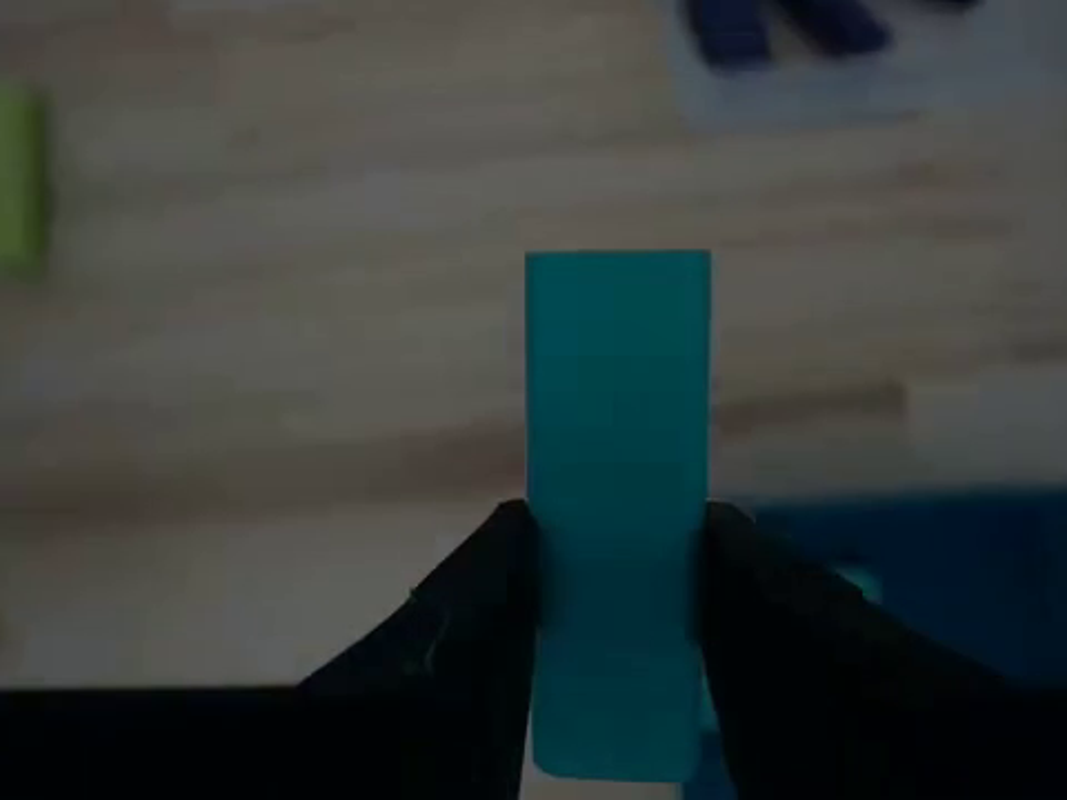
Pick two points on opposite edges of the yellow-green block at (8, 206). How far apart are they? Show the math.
Real span ≈ 8.2 cm
Endpoints: (8, 81), (8, 276)
Span in the image = 276 − 81 = 195 px
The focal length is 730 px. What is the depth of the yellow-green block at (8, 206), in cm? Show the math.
Depth = focal length × real span ÷ span in the image = 730 × 8.2 ÷ 195 = 30.7 cm
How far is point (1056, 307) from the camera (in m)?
0.308
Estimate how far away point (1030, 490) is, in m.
0.306
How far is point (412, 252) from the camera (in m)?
0.311
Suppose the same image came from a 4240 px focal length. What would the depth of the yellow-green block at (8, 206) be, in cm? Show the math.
Depth = focal length × real span ÷ span in the image = 4240 × 8.2 ÷ 195 = 178.3 cm
